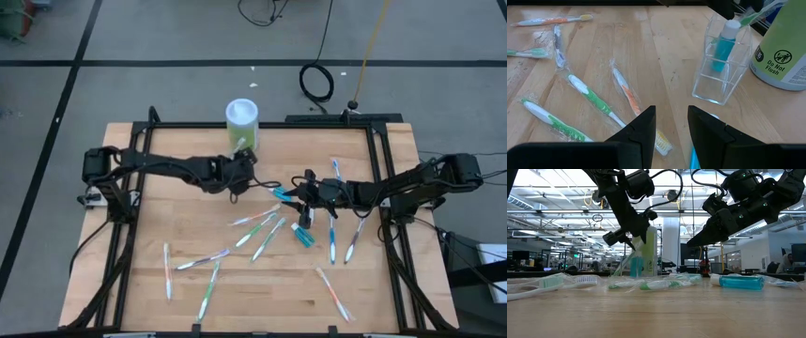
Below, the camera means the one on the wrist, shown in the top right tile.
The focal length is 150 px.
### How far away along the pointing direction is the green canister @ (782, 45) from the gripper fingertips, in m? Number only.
0.145

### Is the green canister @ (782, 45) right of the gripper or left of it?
right

